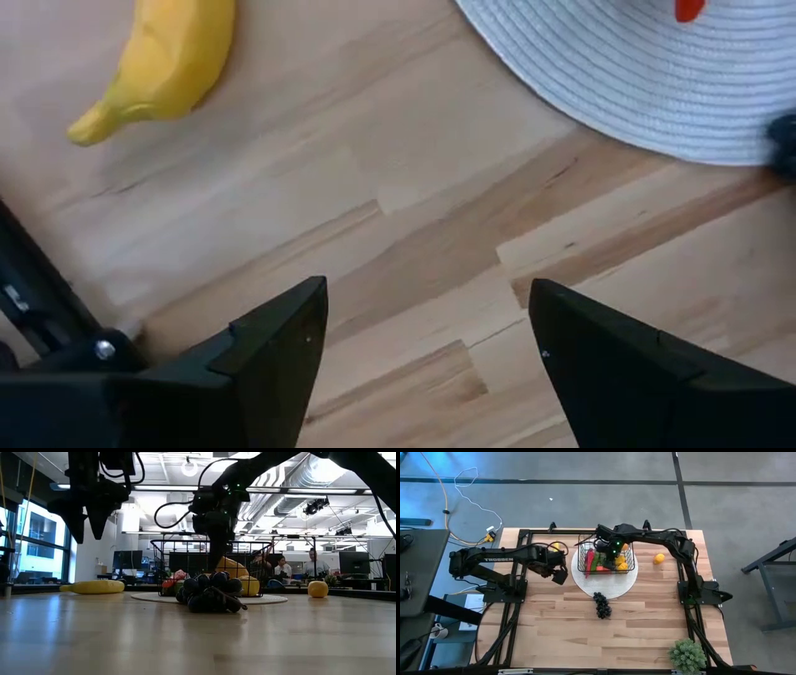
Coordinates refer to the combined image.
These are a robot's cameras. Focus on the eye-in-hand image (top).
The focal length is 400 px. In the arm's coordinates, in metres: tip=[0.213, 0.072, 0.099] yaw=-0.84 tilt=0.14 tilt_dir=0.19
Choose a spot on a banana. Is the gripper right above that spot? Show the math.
Banana: pixel (163, 56)
Spot straight below the gripper: (404, 213)
Error right in the picture ~ -0.104 m
Error up in the picture ~ 0.076 m
Picture right, in the arm's axes = (cos(yaw), sin(yaw)) = (cos(-0.84), sin(-0.84)) = (0.667, -0.745)
Picture up, in the arm's axes = (-sin(yaw), cos(yaw)) = (0.745, 0.667)
Move = error right * picture right + error up * picture up = -0.104 * (0.667, -0.745) + 0.076 * (0.745, 0.667) = (-0.013, 0.128) m
New position = tip + move = (0.213, 0.072) + (-0.013, 0.128) = (0.200, 0.200) m
Distance to move = sqrt((-0.013)**2 + 0.128**2) = 0.129 m
Lined up (within 0.02 m)? 0.129 >= 0.02, so no
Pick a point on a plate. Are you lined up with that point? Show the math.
Plate: pixel (647, 75)
Spot straight below the gripper: (404, 213)
Error right in the picture ~ 0.130 m
Error up in the picture ~ 0.073 m
Picture right, in the arm's axes = (cos(yaw), sin(yaw)) = (cos(-0.84), sin(-0.84)) = (0.667, -0.745)
Picture up, in the arm's axes = (-sin(yaw), cos(yaw)) = (0.745, 0.667)
Move = error right * picture right + error up * picture up = 0.130 * (0.667, -0.745) + 0.073 * (0.745, 0.667) = (0.141, -0.048) m
New position = tip + move = (0.213, 0.072) + (0.141, -0.048) = (0.354, 0.024) m
Distance to move = sqrt(0.141**2 + (-0.048)**2) = 0.149 m
Lined up (within 0.02 m)? 0.149 >= 0.02, so no
